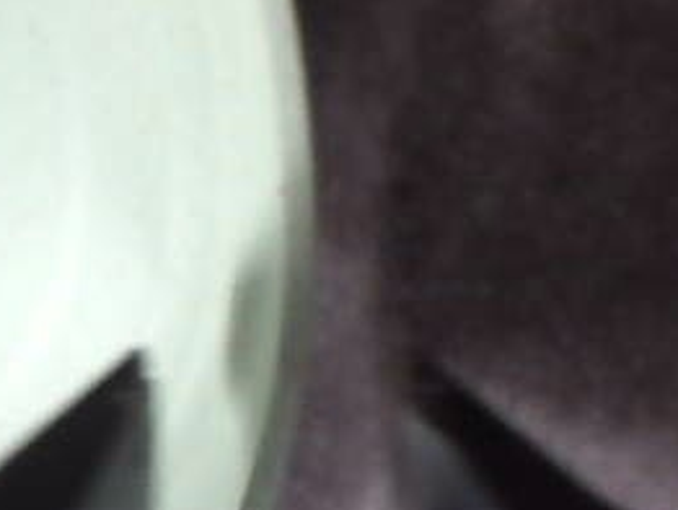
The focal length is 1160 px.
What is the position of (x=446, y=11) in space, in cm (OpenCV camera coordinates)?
(1.2, -2.7, 12.9)

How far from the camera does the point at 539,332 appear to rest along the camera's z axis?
136 millimetres

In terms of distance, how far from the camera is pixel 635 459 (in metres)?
0.135

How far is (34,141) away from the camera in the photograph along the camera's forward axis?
0.152m

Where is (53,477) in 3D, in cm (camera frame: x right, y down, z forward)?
(-2.4, 1.9, 9.9)

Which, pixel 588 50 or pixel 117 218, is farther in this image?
pixel 117 218

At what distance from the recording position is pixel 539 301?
0.135 metres

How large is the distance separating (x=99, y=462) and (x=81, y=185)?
55 millimetres

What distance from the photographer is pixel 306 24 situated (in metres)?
0.136

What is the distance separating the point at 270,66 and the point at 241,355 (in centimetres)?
3.5

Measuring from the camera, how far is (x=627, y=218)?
0.128 meters

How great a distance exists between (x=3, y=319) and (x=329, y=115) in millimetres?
57

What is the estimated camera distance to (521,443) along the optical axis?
0.110 metres

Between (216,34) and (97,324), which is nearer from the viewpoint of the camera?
(216,34)

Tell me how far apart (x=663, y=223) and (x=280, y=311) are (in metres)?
0.042

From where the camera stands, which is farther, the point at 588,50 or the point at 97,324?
the point at 97,324

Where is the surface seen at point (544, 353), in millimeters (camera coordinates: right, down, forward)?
(23, 11, 136)

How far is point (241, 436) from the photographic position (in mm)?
136

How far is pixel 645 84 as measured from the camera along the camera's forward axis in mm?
123

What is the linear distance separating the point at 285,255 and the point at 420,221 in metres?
0.018

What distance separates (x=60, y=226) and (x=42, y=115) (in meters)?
0.015
